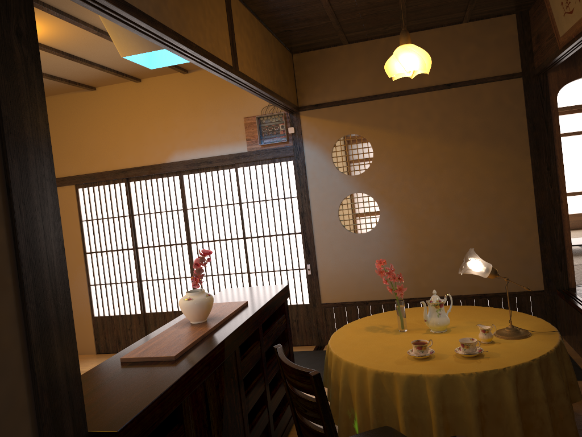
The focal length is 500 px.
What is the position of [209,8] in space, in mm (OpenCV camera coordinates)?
(-487, -1163, 3006)

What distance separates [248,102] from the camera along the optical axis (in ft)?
17.5

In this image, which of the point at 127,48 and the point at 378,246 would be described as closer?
the point at 127,48

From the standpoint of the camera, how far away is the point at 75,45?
13.9 feet

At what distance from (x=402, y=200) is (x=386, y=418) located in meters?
2.79

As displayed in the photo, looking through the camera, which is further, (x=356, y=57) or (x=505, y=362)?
(x=356, y=57)

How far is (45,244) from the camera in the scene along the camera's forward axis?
147 centimetres

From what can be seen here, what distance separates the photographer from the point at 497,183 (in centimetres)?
479

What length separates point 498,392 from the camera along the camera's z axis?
2379 millimetres

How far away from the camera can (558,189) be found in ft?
15.3

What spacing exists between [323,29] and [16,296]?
149 inches

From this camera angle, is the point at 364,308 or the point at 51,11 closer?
the point at 51,11

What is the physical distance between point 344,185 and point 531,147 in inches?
70.3

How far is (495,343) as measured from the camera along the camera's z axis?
2.73m

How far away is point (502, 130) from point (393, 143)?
3.33ft

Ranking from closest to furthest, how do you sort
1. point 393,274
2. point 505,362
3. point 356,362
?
point 505,362 < point 356,362 < point 393,274

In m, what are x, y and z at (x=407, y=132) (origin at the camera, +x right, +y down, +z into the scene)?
(1.14, -0.70, 4.96)

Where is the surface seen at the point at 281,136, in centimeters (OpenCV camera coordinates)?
(-10, -70, 525)

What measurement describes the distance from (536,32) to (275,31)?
2309 mm

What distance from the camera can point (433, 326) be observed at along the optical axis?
3007 millimetres

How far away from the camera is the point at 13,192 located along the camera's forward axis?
138cm

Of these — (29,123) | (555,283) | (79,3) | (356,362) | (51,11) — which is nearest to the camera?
(29,123)

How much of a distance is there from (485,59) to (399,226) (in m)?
1.78
